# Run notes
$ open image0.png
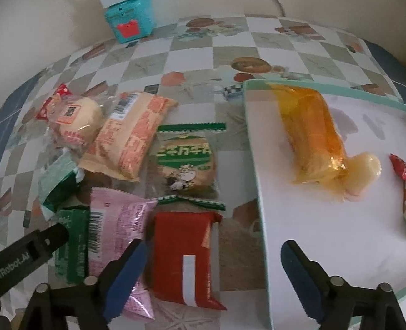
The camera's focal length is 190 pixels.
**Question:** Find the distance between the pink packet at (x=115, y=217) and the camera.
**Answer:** Around 12.5 centimetres

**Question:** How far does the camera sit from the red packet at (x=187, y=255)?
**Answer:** Around 12.0 centimetres

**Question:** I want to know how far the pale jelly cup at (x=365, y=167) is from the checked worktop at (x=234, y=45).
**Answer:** Around 24.4 centimetres

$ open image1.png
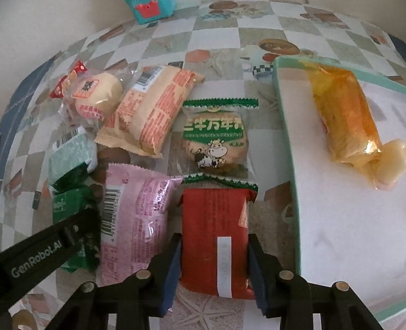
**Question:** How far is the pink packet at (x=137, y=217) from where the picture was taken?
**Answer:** Around 11.1 centimetres

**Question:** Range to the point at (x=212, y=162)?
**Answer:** Around 13.3 centimetres

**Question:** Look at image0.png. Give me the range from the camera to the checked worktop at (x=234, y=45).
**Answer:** Around 25.3 centimetres

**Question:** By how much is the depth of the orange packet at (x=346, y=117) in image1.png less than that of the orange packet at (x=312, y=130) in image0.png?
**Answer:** 2.3 centimetres

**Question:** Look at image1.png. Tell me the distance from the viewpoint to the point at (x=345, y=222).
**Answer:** Around 11.6 centimetres

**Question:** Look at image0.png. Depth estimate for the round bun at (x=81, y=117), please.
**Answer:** Around 17.2 centimetres

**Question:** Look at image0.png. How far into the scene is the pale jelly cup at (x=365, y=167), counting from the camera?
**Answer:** Around 11.9 centimetres

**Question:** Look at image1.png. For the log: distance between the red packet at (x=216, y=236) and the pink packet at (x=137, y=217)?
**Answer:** Around 5.0 centimetres

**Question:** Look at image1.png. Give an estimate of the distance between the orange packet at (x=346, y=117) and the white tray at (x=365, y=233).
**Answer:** Around 9.5 centimetres

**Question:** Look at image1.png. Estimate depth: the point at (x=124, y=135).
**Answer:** Around 14.6 centimetres

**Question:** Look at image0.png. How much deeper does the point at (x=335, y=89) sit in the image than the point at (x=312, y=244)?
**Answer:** Around 4.0 centimetres

